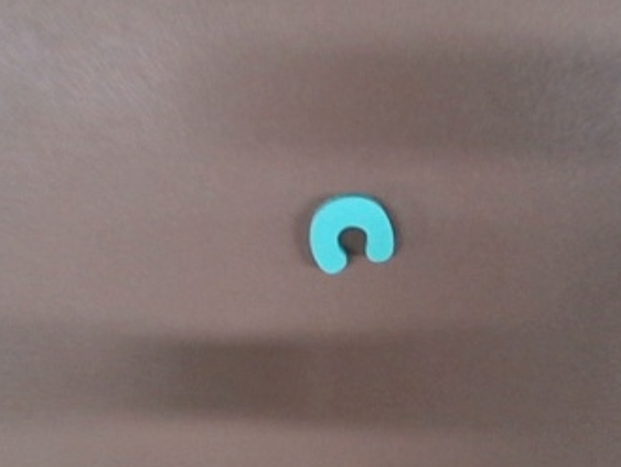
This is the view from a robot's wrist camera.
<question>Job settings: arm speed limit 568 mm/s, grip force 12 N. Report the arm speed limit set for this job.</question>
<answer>The arm speed limit is 568 mm/s.</answer>
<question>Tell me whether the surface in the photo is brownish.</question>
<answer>Yes, the surface is brownish.</answer>
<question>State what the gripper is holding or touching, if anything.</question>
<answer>No gripper is visible, and nothing is seen being held or touched.</answer>
<question>Pixel <273, 125> and the teal letter at pixel <349, 206>: distance? In centimetres, please. Return JSON.</question>
<answer>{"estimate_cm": 3.2}</answer>
<question>Can you tell how far pixel <473, 34> is from the camera? In centimetres, please. Return JSON.</question>
<answer>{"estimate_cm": 20.9}</answer>
<question>Determine whether the teal letter at pixel <349, 206> is located at a distance greater than 10 centimeters from the camera. Return JSON.</question>
<answer>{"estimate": true}</answer>
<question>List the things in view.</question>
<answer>A teal curved piece, a brown surface</answer>
